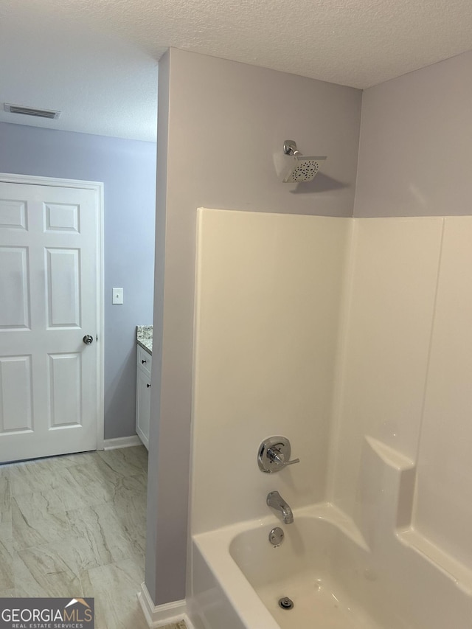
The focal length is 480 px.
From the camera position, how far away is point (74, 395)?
354cm

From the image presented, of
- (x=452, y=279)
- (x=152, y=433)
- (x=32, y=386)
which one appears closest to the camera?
(x=452, y=279)

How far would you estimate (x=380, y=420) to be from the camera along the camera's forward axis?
2.11m

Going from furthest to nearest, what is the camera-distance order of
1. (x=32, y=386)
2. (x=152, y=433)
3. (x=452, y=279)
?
(x=32, y=386) > (x=152, y=433) > (x=452, y=279)

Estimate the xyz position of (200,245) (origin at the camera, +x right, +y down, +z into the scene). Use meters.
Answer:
(-0.14, -0.27, 1.90)

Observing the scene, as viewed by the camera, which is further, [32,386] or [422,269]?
[32,386]

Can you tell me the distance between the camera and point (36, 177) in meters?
3.18

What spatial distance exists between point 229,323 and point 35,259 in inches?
74.2

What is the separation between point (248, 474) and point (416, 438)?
0.74 m

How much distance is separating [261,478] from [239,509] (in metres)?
0.17

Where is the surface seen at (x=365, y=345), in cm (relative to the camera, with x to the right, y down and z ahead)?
(59, 14, 218)

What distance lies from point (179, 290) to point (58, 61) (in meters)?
1.05

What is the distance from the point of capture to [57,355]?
3.45 m

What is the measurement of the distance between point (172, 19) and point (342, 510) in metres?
2.16

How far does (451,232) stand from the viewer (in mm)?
1755

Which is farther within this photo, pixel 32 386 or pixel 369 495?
pixel 32 386

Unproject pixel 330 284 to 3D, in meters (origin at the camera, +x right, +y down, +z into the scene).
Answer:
(0.44, -0.14, 2.22)

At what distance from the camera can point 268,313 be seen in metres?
2.08

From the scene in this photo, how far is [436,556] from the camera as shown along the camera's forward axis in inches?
71.0

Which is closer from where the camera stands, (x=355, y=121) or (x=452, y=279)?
(x=452, y=279)

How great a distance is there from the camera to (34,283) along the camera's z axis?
3.29 m

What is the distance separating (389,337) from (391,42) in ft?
3.64

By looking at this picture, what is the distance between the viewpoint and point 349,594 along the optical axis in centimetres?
212
